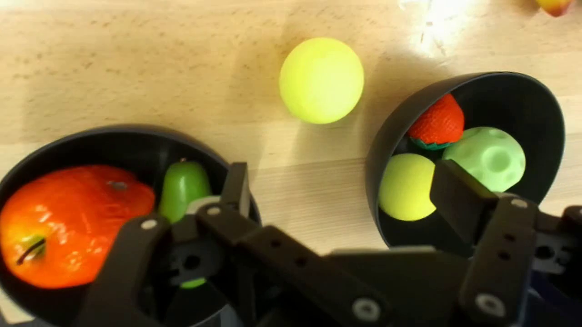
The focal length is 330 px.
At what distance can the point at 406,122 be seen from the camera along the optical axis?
0.240 meters

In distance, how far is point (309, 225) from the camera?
327mm

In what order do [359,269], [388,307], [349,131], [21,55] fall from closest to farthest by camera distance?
[388,307] < [359,269] < [21,55] < [349,131]

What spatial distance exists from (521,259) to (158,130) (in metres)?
0.185

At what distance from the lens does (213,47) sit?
0.801 feet

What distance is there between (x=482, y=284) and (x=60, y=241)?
0.687 ft

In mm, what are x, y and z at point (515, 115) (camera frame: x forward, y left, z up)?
(287, -192, 43)

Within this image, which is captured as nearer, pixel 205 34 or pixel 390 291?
pixel 390 291

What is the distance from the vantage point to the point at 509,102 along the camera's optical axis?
0.280 metres

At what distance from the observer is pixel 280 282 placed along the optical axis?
0.079 m

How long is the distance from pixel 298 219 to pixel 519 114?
214 mm

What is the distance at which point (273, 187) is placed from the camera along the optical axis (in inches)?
11.88

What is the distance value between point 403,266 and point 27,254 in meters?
0.207

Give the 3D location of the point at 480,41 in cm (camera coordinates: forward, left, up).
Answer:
(29.1, -16.4, 10.8)

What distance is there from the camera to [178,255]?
10.4 centimetres

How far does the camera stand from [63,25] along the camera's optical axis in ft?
0.719

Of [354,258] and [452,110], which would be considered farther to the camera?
[452,110]

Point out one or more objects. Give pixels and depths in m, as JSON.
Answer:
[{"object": "yellow ball", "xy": [404, 186], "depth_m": 0.279}, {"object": "strawberry", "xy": [439, 120], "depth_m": 0.267}]
